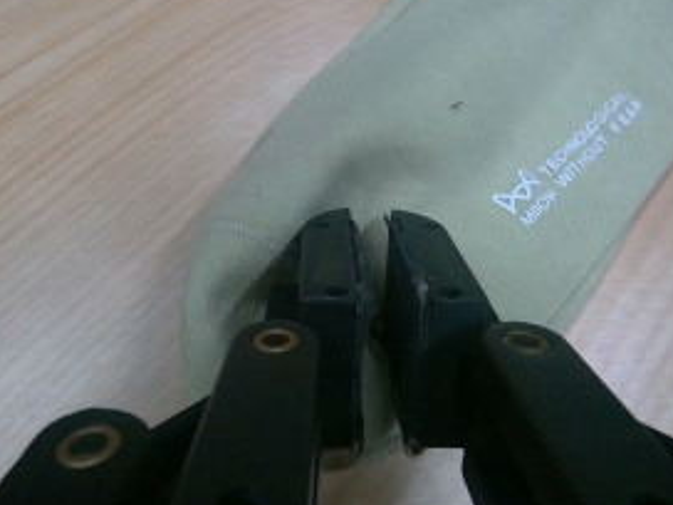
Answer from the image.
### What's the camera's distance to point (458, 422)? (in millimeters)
Point (458, 422) sits about 79 millimeters away.

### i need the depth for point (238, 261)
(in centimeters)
The camera is 9.6 centimeters from point (238, 261).

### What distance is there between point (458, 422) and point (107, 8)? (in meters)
It comes to 0.127 meters.

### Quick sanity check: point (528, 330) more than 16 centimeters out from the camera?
No.

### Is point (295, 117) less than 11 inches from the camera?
Yes.

